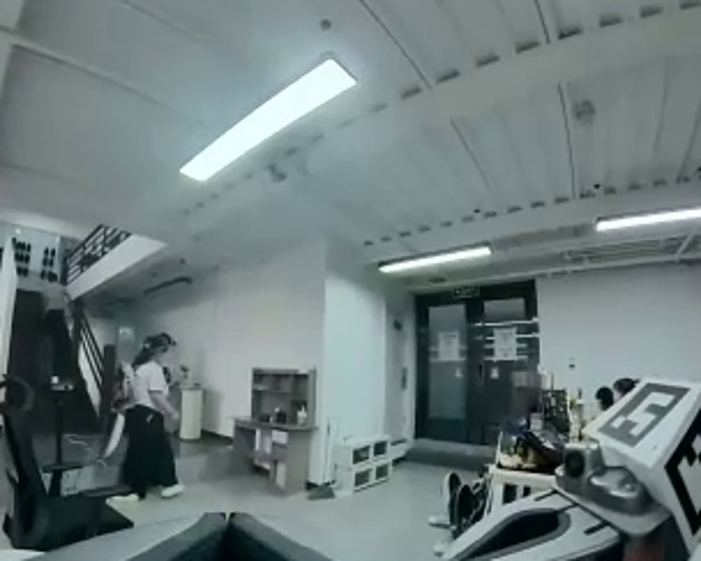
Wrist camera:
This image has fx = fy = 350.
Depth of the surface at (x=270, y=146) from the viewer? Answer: 2.55 m
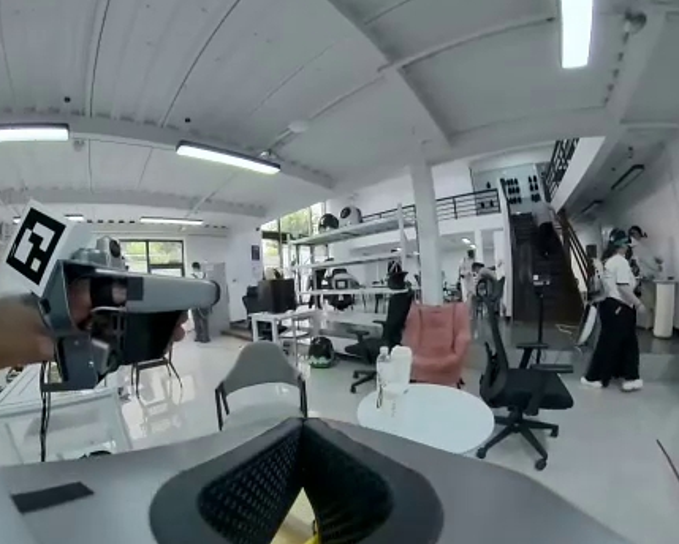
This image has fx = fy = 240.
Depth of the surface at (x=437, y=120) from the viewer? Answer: 2.40 m
